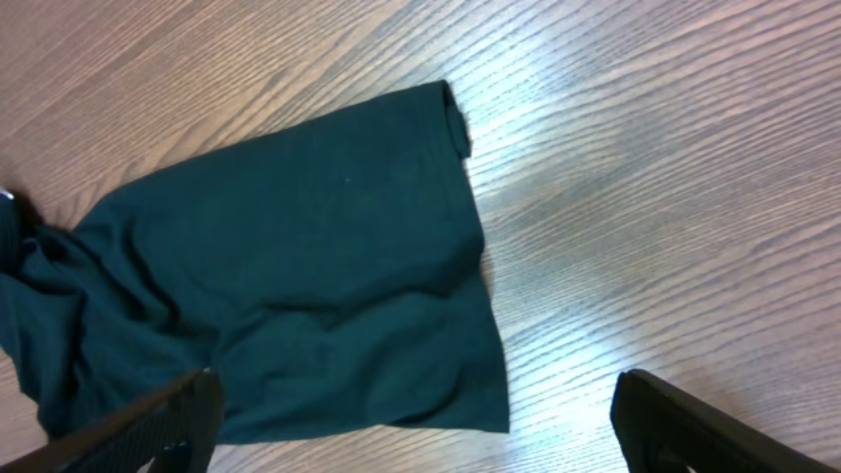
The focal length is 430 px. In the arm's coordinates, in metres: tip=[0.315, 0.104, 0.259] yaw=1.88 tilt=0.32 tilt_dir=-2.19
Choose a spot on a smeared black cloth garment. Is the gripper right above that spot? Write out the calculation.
Smeared black cloth garment: pixel (272, 264)
Spot straight below the gripper: (481, 221)
Error right in the image ≈ -0.195 m
Error up in the image ≈ -0.047 m
Image right, in the arm's axes = (cos(yaw), sin(yaw)) = (cos(1.88), sin(1.88)) = (-0.304, 0.953)
Image up, in the arm's axes = (-sin(yaw), cos(yaw)) = (-0.953, -0.304)
Move = error right × image right + error up × image up = -0.195 × (-0.304, 0.953) + (-0.047) × (-0.953, -0.304) = (0.104, -0.172) m
Goal = tip + move = (0.315, 0.104) + (0.104, -0.172) = (0.419, -0.068) m
Distance to move = √(0.104² + (-0.172)²) = 0.201 m
Lined up (within 0.02 m)? 0.201 ≥ 0.02, so no
